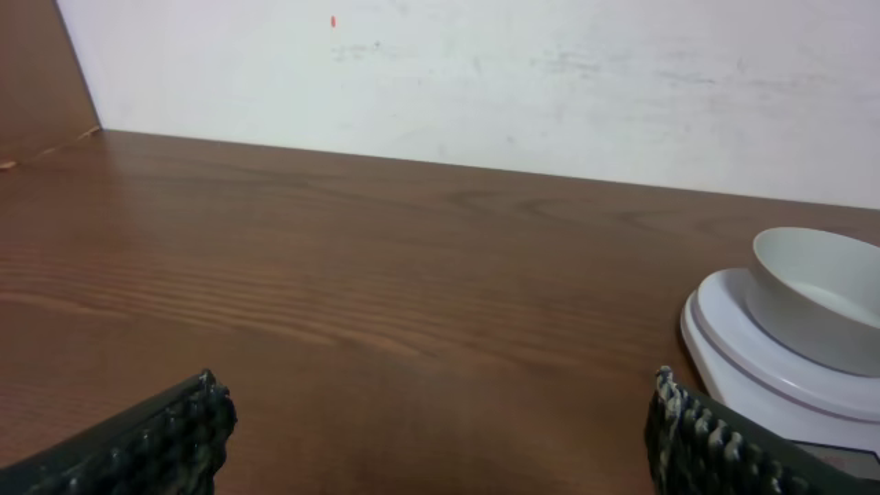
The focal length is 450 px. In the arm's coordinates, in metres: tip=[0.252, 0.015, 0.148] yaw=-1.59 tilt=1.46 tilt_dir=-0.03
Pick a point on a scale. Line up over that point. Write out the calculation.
Scale: at (814, 403)
Spot straight below the gripper: below the picture
Offset right in the picture ~ 0.234 m
Offset up in the picture ~ 0.113 m
Picture right, in the arm's axes = (cos(yaw), sin(yaw)) = (cos(-1.59), sin(-1.59)) = (-0.019, -1.000)
Picture up, in the arm's axes = (-sin(yaw), cos(yaw)) = (1.000, -0.019)
Move = offset right * picture right + offset up * picture up = 0.234 * (-0.019, -1.000) + 0.113 * (1.000, -0.019) = (0.109, -0.236) m
Goal = tip + move = (0.252, 0.015) + (0.109, -0.236) = (0.361, -0.221) m
Distance to move = sqrt(0.109**2 + (-0.236)**2) = 0.260 m
Lined up before the move (within 0.02 m)? 0.260 >= 0.02, so no
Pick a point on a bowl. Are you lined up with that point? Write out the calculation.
Bowl: at (839, 275)
Spot straight below the gripper: below the picture
Offset right in the picture ~ 0.293 m
Offset up in the picture ~ 0.196 m
Picture right, in the arm's axes = (cos(yaw), sin(yaw)) = (cos(-1.59), sin(-1.59)) = (-0.019, -1.000)
Picture up, in the arm's axes = (-sin(yaw), cos(yaw)) = (1.000, -0.019)
Move = offset right * picture right + offset up * picture up = 0.293 * (-0.019, -1.000) + 0.196 * (1.000, -0.019) = (0.190, -0.297) m
Goal = tip + move = (0.252, 0.015) + (0.190, -0.297) = (0.442, -0.282) m
Distance to move = sqrt(0.190**2 + (-0.297)**2) = 0.353 m
Lined up (within 0.02 m)? 0.353 >= 0.02, so no
